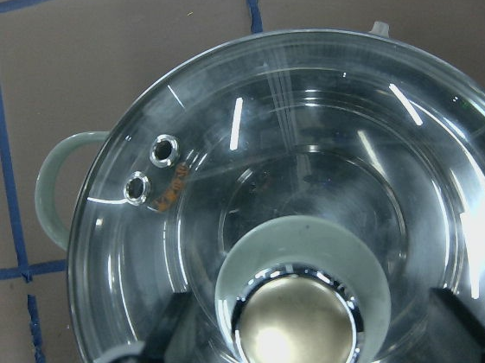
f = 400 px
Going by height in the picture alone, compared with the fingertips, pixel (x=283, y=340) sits lower.
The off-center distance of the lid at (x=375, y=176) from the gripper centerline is 5 cm to the right.
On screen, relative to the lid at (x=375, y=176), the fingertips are lower.
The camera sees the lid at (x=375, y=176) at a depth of 27 cm.
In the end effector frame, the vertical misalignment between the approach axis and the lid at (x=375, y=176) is 3 cm up.
